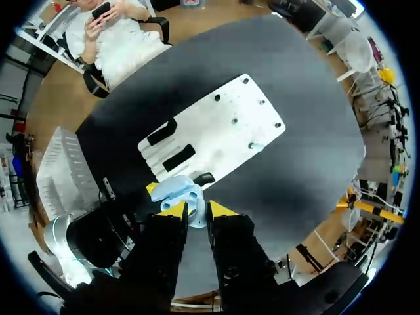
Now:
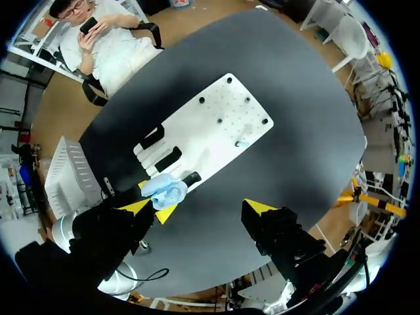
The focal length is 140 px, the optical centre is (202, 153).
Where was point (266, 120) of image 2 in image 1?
[279, 124]
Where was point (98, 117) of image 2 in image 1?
[100, 108]
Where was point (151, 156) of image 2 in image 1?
[158, 153]
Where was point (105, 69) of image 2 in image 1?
[109, 60]
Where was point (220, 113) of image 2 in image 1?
[235, 113]
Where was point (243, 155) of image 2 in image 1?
[255, 157]
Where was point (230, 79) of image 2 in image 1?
[246, 79]
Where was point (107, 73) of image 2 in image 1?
[111, 64]
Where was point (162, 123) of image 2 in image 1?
[174, 118]
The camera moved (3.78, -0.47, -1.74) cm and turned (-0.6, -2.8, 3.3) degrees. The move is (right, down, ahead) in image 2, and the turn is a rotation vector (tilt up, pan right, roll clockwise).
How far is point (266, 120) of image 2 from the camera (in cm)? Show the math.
In image 1: (279, 124)
Lens distortion: too large to triangulate
Estimated depth ≈ 27.1 cm
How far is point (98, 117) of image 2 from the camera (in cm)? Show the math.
In image 1: (100, 108)
Lens distortion: too large to triangulate
Estimated depth ≈ 32.4 cm
